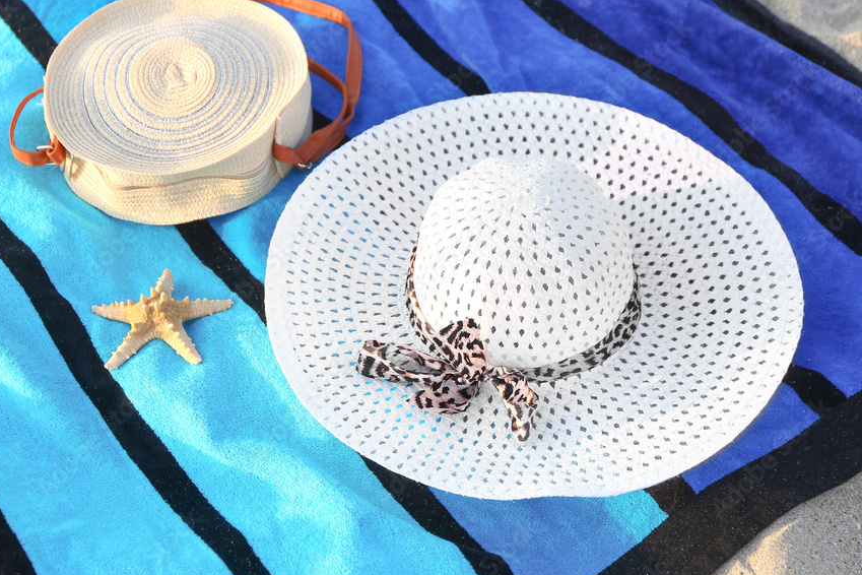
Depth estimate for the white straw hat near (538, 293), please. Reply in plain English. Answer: Along the camera's viewing axis, the white straw hat near (538, 293) is 85.2cm out.
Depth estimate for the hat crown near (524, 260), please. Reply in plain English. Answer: Along the camera's viewing axis, the hat crown near (524, 260) is 85.1cm out.
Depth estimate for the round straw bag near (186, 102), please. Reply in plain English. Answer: Along the camera's viewing axis, the round straw bag near (186, 102) is 111.6cm out.
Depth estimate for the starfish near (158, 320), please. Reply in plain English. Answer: Along the camera's viewing axis, the starfish near (158, 320) is 105.3cm out.
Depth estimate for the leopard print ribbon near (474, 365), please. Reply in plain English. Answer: Along the camera's viewing axis, the leopard print ribbon near (474, 365) is 85.7cm out.
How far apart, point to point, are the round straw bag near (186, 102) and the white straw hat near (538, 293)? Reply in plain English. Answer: The estimated distance from the white straw hat near (538, 293) to the round straw bag near (186, 102) is 43.5cm.
